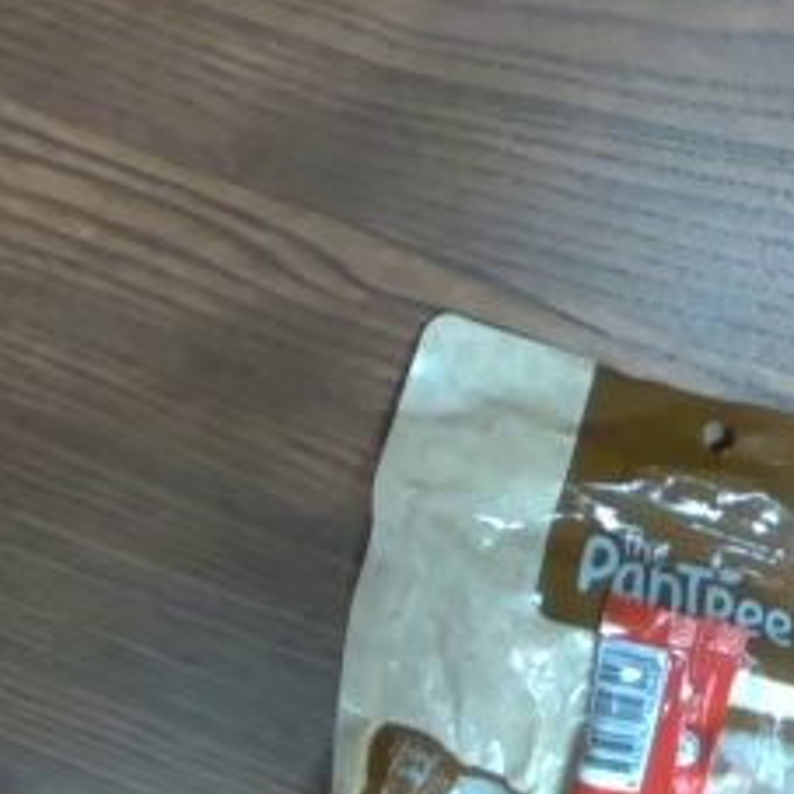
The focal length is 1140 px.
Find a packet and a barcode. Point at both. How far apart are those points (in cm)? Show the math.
Packet: at (582, 484), depth ≈ 27.0 cm
Barcode: at (627, 666), depth ≈ 25.8 cm
Offset in the image plane ≈ 4.1 cm
Depth offset = 27.0 - 25.8 = 1.2 cm
Total distance = sqrt(offset in the image plane^2 + depth offset^2) = sqrt(4.1^2 + 1.2^2) = 4.3 cm
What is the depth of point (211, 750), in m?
0.291
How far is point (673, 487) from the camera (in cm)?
27.2
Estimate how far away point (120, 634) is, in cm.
29.0
